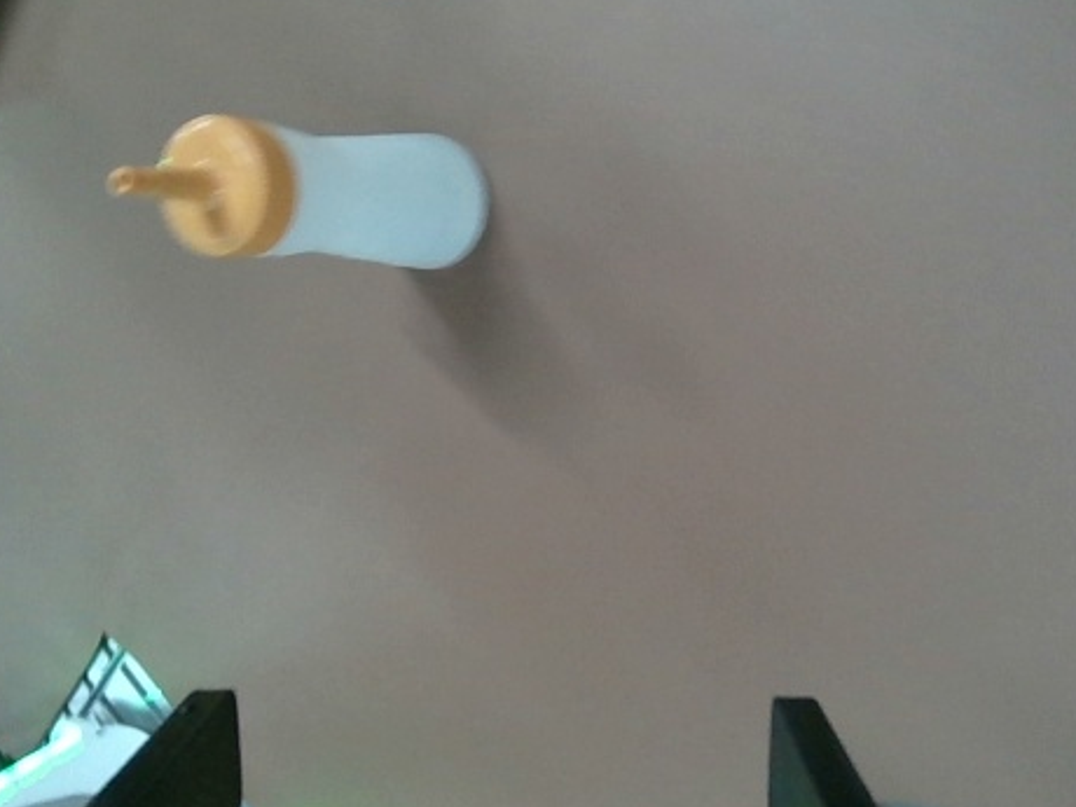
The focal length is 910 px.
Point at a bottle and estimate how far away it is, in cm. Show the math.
Location: (246, 188)
Endpoints: (294, 254), (301, 134)
Span in the image = √((301 − 294)² + (254 − 134)²) = 120 px
Physical span ≈ 4.8 cm
Depth = focal length × physical span ÷ span in the image = 910 × 4.8 ÷ 120 = 36.4 cm
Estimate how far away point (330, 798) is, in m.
0.572
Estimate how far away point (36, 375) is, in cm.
64.3
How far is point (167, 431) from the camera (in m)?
0.594
